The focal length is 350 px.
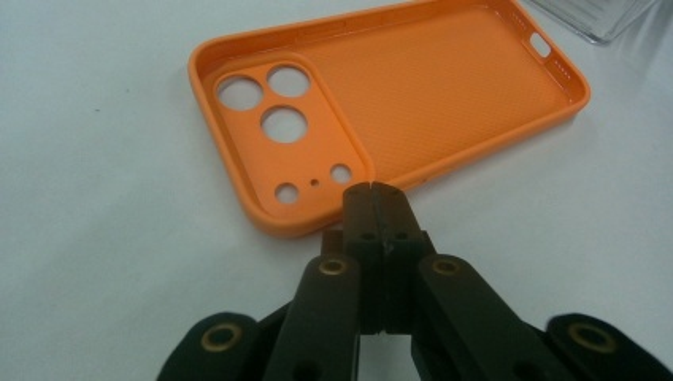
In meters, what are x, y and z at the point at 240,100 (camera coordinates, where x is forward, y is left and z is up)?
(0.129, 0.036, 0.034)

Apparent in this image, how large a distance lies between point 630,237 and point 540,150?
0.155ft

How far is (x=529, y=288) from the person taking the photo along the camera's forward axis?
0.118m

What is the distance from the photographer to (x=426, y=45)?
0.155 meters

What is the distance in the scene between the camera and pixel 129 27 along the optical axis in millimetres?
136

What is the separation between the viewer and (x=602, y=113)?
0.158 metres

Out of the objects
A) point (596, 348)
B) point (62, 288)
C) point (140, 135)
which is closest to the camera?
point (596, 348)

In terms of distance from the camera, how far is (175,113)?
0.407ft

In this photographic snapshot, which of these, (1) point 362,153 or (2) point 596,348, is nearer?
(2) point 596,348

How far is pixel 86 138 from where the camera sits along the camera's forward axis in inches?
4.52

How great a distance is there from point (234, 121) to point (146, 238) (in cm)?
4.9

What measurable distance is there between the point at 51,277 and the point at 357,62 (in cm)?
12.9

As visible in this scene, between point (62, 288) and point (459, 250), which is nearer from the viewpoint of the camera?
point (62, 288)

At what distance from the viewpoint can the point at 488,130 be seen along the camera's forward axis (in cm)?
14.2

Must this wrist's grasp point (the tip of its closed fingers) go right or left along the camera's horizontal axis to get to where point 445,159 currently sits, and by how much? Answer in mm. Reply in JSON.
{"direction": "right", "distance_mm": 30}

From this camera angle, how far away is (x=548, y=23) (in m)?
0.178

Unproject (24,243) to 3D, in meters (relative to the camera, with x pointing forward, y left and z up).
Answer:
(0.099, 0.091, -0.015)

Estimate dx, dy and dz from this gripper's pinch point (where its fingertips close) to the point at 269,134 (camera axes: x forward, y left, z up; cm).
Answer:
(1.2, 3.4, 2.8)

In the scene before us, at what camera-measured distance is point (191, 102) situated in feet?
0.416

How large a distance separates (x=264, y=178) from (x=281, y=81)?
0.143 ft

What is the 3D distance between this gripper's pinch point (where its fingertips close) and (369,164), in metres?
0.017

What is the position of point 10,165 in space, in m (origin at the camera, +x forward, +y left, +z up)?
(0.107, 0.103, 0.008)

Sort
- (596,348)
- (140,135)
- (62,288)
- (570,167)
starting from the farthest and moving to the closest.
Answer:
1. (570,167)
2. (140,135)
3. (62,288)
4. (596,348)

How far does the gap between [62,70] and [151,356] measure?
106 mm

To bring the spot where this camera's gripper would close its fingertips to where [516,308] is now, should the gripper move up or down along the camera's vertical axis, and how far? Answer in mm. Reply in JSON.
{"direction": "down", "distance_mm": 32}

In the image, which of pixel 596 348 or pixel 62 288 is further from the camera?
pixel 62 288

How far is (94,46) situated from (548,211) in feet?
0.607
